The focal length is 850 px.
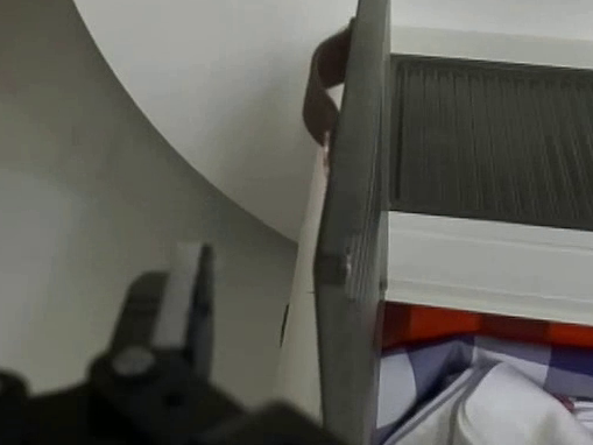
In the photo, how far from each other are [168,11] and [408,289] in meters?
0.381

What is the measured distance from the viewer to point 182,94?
2.611 feet

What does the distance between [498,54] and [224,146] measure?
27.7 cm

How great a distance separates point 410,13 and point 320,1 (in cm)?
7.6

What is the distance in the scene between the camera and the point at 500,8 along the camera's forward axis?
0.692 m

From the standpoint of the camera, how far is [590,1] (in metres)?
0.678

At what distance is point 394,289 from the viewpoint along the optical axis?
1.615 feet

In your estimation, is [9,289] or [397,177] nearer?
[397,177]

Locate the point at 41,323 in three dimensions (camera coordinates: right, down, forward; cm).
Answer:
(-26.1, 10.3, 87.5)

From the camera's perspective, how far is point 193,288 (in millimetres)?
138

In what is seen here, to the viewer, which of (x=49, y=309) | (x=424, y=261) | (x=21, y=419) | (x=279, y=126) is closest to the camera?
(x=21, y=419)

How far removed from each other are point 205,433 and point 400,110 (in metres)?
0.557

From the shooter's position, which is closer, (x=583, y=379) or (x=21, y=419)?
(x=21, y=419)

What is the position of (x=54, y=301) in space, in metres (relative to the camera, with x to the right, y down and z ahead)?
(-0.254, 0.082, 0.898)

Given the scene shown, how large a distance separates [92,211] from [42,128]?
199mm

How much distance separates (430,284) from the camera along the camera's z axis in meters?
0.489

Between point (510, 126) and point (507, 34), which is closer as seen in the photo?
point (510, 126)

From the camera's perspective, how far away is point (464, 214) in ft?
1.765

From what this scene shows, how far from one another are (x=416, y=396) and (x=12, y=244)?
0.596 metres

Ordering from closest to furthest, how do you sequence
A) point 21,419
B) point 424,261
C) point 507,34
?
point 21,419 → point 424,261 → point 507,34

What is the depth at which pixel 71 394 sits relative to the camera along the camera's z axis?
118mm

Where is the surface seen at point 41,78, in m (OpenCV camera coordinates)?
(-0.374, -0.211, 1.240)

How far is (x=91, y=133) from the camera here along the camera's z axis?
3.712 feet
